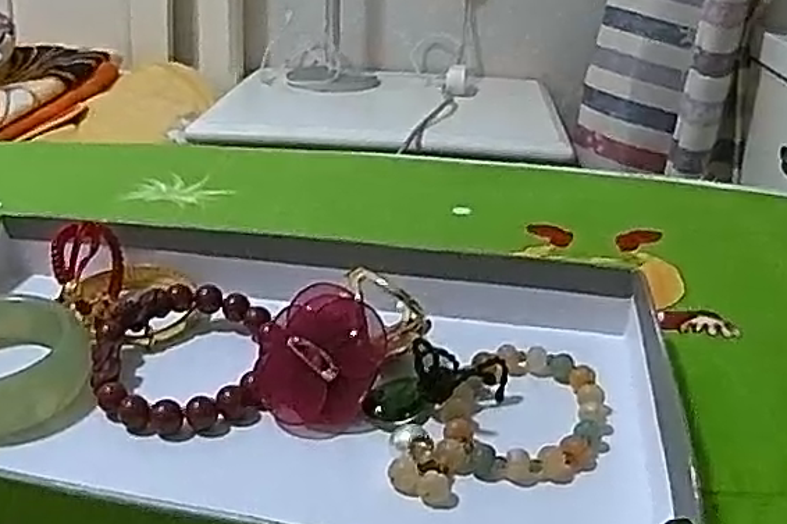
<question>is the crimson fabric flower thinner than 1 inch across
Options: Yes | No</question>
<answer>No</answer>
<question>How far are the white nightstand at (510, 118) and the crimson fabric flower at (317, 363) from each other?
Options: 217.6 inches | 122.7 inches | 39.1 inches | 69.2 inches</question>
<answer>39.1 inches</answer>
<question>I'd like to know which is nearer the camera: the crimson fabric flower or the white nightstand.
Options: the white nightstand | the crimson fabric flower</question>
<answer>the crimson fabric flower</answer>
